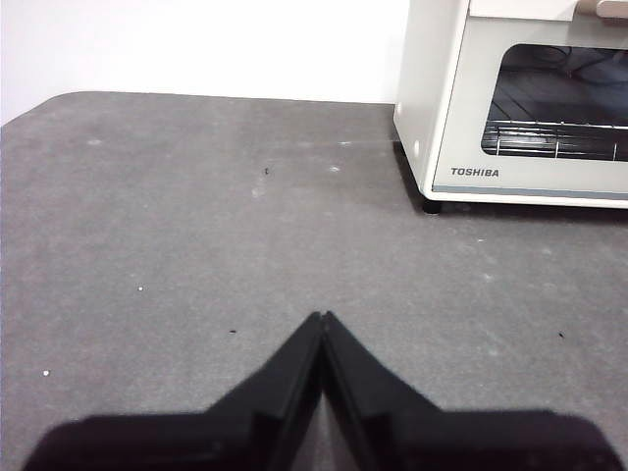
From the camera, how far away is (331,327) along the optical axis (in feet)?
0.389

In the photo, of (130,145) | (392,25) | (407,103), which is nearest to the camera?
(407,103)

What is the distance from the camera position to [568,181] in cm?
38.5

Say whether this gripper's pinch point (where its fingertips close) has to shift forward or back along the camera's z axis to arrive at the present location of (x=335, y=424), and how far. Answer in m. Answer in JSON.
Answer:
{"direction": "back", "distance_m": 0.029}

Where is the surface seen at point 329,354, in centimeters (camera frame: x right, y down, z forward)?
(0.2, 2.8, 10.4)

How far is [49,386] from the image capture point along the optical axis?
0.244m

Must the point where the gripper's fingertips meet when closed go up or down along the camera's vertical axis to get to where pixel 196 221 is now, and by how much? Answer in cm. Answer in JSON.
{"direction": "up", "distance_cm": 4.0}

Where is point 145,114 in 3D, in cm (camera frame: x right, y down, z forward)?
(-24.4, -16.9, 62.1)

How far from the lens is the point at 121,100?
2.190 feet

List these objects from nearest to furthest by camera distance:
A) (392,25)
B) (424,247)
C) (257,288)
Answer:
(257,288) < (424,247) < (392,25)

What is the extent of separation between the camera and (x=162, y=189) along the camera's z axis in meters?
0.438

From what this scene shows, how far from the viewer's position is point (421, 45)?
0.422m

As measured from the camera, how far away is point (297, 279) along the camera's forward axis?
333 millimetres

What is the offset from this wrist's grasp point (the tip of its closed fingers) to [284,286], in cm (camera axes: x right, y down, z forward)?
(-2.7, 1.0, 19.3)

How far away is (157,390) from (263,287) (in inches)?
4.04

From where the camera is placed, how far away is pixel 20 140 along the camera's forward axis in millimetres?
521

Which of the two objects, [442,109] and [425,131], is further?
[425,131]

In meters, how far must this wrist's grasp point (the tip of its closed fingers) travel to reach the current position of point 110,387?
0.171

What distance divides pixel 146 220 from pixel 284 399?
343 millimetres

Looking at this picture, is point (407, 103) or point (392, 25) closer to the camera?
point (407, 103)

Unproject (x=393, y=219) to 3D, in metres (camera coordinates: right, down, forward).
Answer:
(0.067, -0.016, 0.412)

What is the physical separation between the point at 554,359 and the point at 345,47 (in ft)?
1.752

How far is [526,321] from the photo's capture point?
306 mm

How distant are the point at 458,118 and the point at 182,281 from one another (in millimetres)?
247

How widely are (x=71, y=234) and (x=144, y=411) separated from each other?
19.7 cm

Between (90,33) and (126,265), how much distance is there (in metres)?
0.481

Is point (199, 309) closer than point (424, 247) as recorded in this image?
Yes
